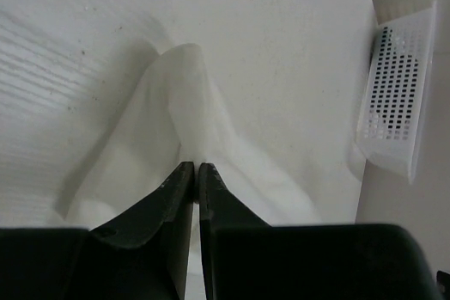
The length of the white basket near (390, 127) is about 317 mm.
The white basket near (390, 127) measures 105 mm across.
Along the camera's viewing axis, the white basket near (390, 127) is 636 mm out.
